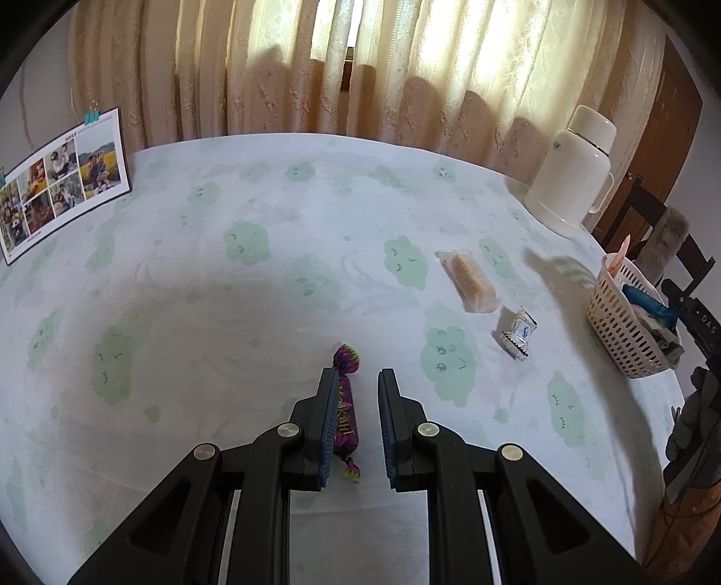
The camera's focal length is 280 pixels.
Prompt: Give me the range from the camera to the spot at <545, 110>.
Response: Around 26.6 inches

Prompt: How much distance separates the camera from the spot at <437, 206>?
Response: Around 13.5 inches

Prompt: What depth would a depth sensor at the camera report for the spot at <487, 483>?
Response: Around 2.4 inches

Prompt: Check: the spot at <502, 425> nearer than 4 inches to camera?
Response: No

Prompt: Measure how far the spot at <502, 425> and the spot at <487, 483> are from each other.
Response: Around 5.0 inches

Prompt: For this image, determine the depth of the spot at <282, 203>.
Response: Around 11.4 inches

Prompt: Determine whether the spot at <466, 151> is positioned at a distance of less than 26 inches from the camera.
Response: No

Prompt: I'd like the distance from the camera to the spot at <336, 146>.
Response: Around 14.9 inches

